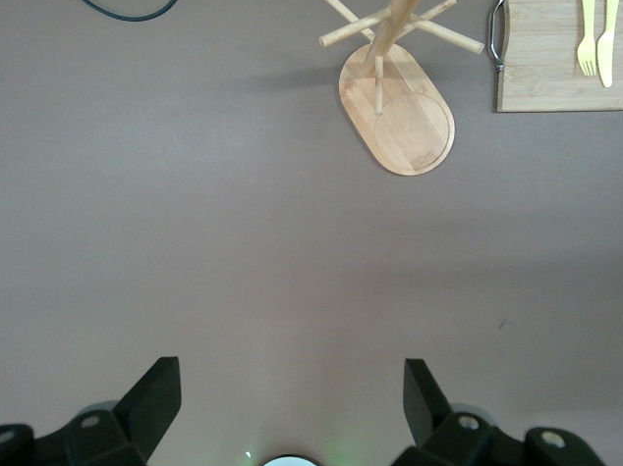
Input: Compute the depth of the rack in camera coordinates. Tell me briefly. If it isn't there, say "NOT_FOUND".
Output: Close to 59.9 centimetres.
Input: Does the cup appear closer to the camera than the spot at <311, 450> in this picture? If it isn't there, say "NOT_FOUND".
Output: NOT_FOUND
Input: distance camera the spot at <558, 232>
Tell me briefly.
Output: About 63.1 centimetres.
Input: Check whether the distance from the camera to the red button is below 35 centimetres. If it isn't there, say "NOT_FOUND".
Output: NOT_FOUND
